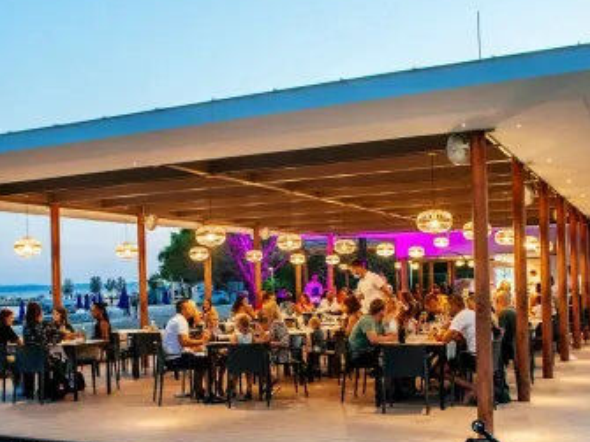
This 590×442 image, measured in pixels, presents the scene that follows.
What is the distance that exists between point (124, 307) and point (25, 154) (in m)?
18.5

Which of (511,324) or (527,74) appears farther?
(511,324)

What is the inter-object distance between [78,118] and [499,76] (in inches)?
155

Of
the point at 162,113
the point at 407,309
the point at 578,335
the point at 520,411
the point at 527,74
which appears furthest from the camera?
the point at 578,335

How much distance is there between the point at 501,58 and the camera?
237 inches

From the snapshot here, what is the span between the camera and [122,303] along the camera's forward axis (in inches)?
954

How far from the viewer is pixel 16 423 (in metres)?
8.37

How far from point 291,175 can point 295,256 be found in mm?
10754

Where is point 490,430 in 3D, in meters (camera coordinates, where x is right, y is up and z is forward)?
(1.85, -2.00, 7.44)

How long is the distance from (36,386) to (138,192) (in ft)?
11.2

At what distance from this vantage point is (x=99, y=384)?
12035 mm

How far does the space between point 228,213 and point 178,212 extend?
1.26 m

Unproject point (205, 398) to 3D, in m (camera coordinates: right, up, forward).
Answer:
(-1.18, -2.34, 9.93)

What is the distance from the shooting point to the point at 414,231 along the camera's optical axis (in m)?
26.4

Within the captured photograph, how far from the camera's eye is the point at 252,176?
11.2 metres

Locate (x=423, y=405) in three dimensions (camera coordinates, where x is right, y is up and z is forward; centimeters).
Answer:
(153, -222, 929)

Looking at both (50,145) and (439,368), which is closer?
(50,145)

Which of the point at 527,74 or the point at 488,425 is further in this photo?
the point at 488,425

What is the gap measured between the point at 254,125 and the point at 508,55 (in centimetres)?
231

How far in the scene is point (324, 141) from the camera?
823cm

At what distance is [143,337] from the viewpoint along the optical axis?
12.2 m

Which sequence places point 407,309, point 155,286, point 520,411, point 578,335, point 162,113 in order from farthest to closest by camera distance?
point 155,286 → point 578,335 → point 407,309 → point 520,411 → point 162,113

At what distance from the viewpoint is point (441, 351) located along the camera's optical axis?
361 inches
